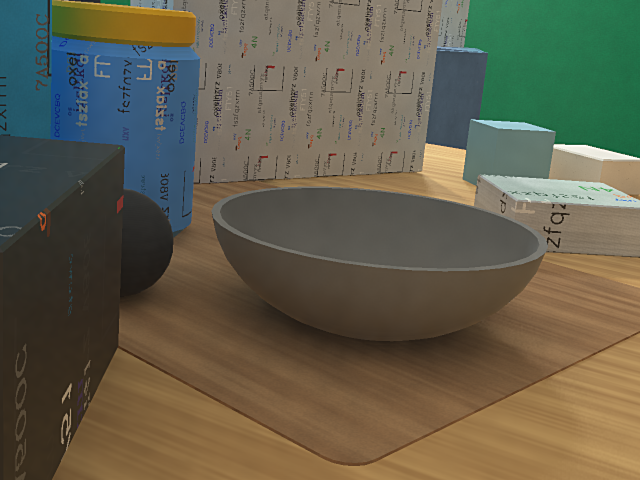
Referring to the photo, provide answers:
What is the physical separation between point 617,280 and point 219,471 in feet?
0.856

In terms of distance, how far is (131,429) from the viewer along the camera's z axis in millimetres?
228

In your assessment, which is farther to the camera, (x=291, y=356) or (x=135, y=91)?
(x=135, y=91)

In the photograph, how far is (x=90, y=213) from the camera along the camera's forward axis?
22.0cm

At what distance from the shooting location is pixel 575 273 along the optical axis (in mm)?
413

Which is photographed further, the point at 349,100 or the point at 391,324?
the point at 349,100

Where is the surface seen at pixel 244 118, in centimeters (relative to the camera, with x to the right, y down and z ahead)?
(-4.7, -7.5, 54.2)

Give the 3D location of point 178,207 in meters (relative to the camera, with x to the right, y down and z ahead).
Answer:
(-0.064, -0.015, 0.397)

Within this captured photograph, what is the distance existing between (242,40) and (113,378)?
0.315m

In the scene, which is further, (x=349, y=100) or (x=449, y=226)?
(x=349, y=100)

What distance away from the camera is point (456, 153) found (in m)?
0.768

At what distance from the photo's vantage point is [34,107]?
335 millimetres

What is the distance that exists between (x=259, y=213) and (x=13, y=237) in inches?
7.79

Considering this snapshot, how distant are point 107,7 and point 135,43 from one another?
0.059ft

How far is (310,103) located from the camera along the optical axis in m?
0.571

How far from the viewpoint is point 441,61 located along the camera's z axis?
2061 millimetres

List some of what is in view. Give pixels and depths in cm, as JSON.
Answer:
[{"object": "block", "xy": [596, 167], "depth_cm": 62.1}, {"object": "jar", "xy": [130, 93], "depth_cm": 36.7}]

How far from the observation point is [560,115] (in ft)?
12.662
